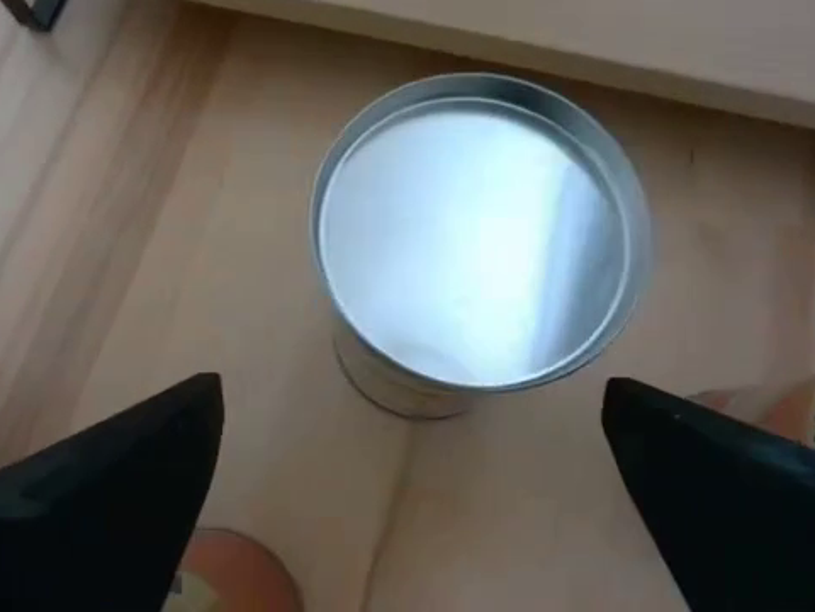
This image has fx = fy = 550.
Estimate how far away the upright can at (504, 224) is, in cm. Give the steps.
Physical span ≈ 7.0 cm
Edges: (325, 284), (637, 180)
Span in pixels = √((637 - 325)² + (284 - 180)²) = 329 px
Distance = focal length × physical span / span in pixels = 550 × 7.0 / 329 = 11.7 cm
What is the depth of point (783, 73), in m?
0.183
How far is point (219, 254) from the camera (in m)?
0.208
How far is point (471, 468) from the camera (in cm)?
19.0
